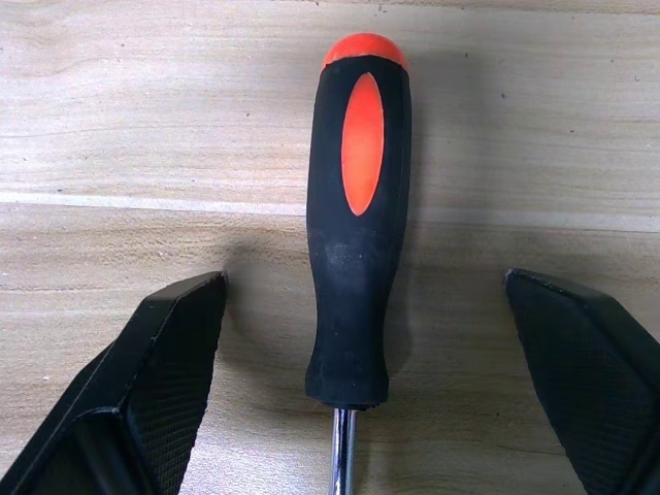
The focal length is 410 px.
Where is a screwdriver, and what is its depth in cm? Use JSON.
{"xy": [356, 226], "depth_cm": 8.8}
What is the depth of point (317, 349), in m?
0.090
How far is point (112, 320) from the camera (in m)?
0.104
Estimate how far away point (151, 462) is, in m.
0.063
